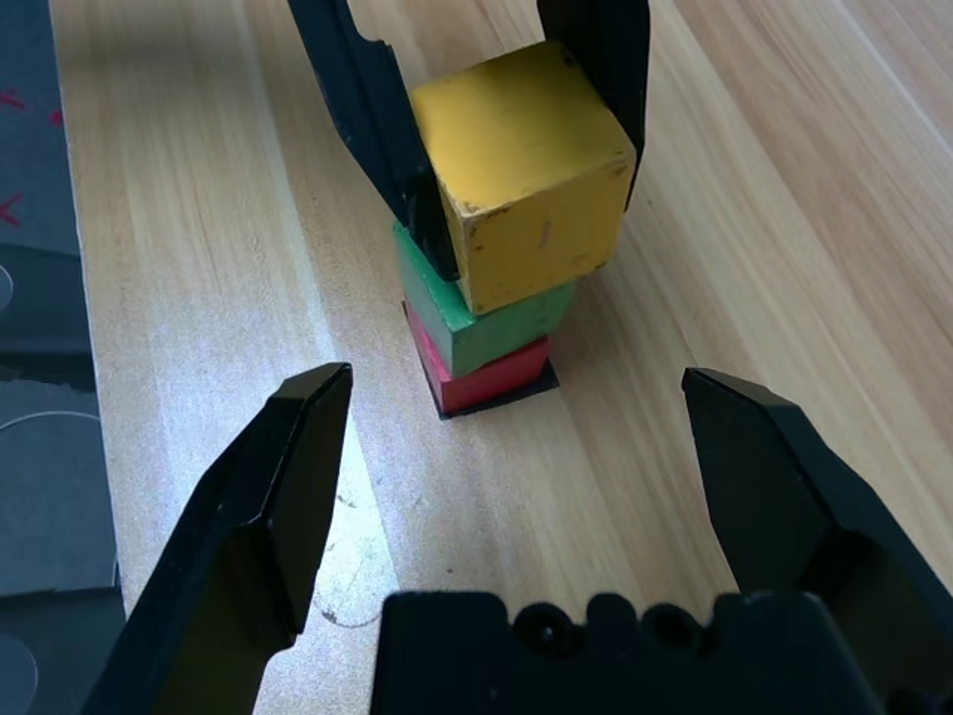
**Question:** what is distance of the red block at column 517, row 368 to the camera
Report lengths in metres. Reply in plain English.
**Answer:** Somewhere near 0.208 meters.

**Question:** How wide should I open the fingers to get around the yellow block at column 530, row 155? Report lengths in metres. Reply in plain English.
**Answer:** I'd say 0.041 meters.

**Question:** Which is closer to where the photo was taken from, the yellow block at column 530, row 155 or the green block at column 471, row 341? Reply in plain English.
**Answer:** Closer: the yellow block

